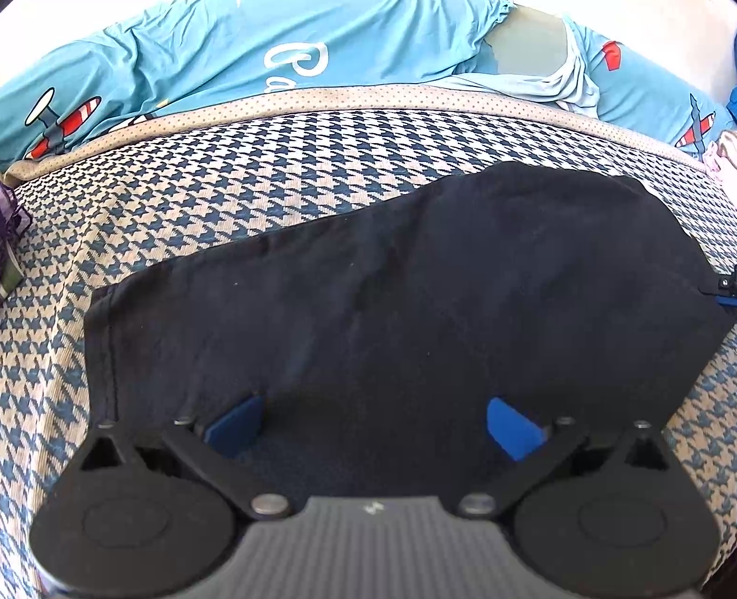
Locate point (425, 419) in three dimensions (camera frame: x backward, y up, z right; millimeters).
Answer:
(-150, -53, 25)

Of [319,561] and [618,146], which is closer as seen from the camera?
[319,561]

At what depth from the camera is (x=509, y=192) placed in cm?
22.8

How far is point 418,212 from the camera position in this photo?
0.761 feet

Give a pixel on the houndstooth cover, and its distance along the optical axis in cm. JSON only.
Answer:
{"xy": [224, 181], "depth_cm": 27.1}

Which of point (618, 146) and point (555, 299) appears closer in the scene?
point (555, 299)

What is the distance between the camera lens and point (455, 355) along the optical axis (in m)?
0.170

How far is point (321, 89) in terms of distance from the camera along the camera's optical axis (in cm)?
36.5

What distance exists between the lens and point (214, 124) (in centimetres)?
35.3

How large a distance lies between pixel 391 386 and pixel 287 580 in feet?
0.398

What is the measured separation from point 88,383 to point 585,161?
1.608 ft

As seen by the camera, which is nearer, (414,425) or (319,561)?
(319,561)

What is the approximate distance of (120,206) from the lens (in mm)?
249

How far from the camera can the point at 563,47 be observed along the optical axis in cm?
35.8

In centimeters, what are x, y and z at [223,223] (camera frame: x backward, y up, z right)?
(-23.9, 5.7, -10.6)

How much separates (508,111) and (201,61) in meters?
0.393

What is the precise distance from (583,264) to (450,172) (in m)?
0.136

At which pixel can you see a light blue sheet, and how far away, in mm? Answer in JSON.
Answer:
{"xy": [200, 52], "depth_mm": 321}

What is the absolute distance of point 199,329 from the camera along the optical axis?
6.63 inches

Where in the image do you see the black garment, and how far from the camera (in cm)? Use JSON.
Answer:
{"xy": [412, 285], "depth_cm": 19.6}
